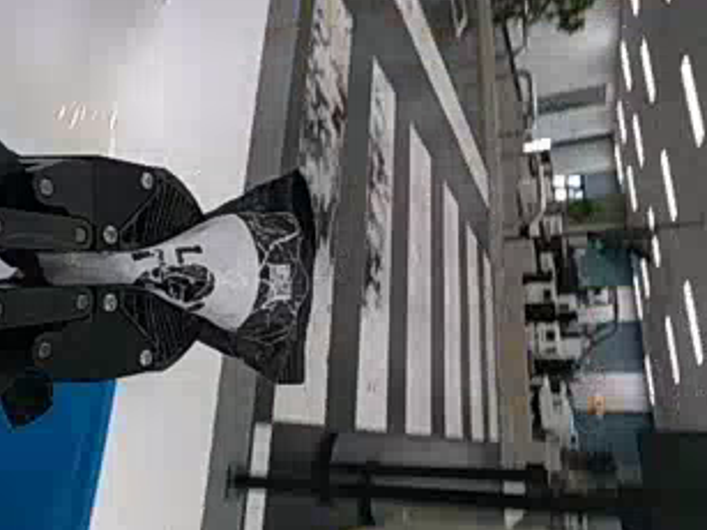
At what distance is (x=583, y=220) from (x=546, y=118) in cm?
176.7

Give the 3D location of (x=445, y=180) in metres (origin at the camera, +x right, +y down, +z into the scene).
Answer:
(0.863, -0.788, 4.669)

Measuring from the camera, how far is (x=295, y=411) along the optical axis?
195.1cm

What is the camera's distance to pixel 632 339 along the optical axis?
682.2 centimetres

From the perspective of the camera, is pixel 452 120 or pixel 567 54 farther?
pixel 567 54

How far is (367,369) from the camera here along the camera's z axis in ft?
8.660

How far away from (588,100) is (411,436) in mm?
6692

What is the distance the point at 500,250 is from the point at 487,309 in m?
1.270

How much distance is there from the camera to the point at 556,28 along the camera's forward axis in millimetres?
7215

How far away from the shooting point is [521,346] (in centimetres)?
627.1

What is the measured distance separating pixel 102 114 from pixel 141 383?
0.204 meters

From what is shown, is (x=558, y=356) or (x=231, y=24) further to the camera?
(x=558, y=356)

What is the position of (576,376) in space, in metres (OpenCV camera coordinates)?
(3.144, 1.574, 6.946)

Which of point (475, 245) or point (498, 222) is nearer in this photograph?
point (475, 245)

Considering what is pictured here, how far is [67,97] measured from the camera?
1.150ft

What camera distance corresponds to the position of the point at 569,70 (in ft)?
24.603

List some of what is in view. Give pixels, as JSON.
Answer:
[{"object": "packet", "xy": [286, 293]}]

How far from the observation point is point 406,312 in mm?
3321
